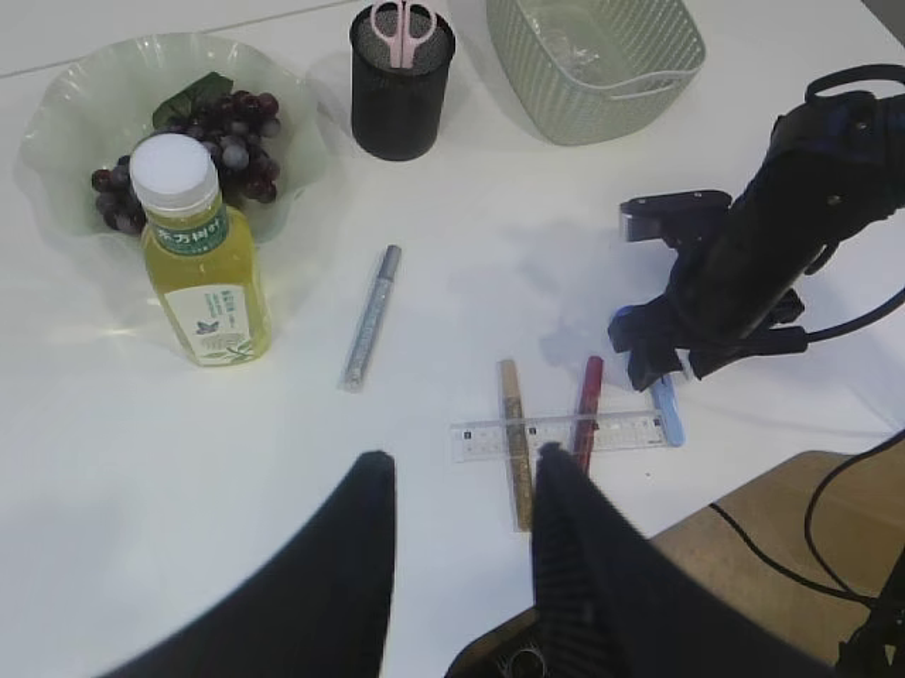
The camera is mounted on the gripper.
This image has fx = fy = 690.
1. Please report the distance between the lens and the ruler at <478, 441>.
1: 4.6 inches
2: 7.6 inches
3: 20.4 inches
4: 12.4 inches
3: 20.4 inches
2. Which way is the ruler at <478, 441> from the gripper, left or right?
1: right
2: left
1: right
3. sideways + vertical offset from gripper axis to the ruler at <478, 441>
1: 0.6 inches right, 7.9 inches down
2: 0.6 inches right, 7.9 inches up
1: 0.6 inches right, 7.9 inches down
